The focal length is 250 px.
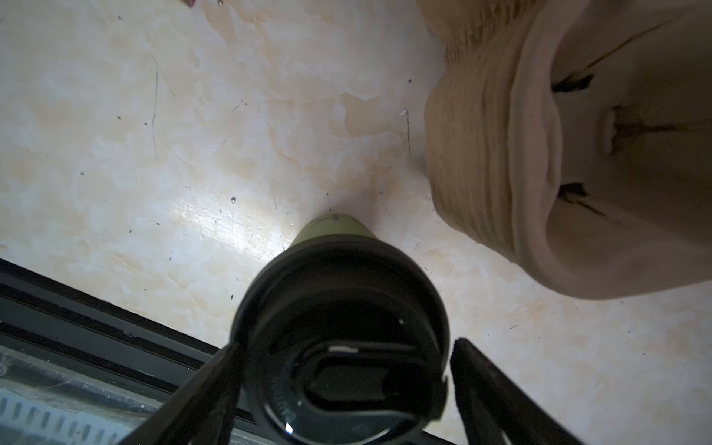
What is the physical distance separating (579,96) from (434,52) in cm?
10.1

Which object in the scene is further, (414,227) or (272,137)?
(414,227)

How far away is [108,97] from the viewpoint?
0.567 feet

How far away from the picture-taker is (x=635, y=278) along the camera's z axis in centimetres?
9.1

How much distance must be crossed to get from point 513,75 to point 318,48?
14.0cm

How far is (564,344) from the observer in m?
0.246

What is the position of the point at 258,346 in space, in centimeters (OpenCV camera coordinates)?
(-2.9, 4.2, 8.3)

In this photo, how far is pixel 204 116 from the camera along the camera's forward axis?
18.0 cm

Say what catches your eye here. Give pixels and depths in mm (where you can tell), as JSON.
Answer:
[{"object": "takeout coffee", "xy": [338, 308]}, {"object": "marbled tabletop", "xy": [154, 135], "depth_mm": 180}, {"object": "stacked pulp cup carriers", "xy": [481, 154], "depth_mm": 94}]

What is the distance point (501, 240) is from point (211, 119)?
0.193m

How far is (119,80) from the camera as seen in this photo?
0.171m

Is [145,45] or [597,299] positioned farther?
[145,45]

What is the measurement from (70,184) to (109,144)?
4.2 cm

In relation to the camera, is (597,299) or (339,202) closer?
(597,299)

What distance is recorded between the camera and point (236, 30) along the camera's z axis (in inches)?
6.74

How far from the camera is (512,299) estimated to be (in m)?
0.231

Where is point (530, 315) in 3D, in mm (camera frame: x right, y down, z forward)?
(175, 92, 236)

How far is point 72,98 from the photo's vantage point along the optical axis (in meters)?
0.171
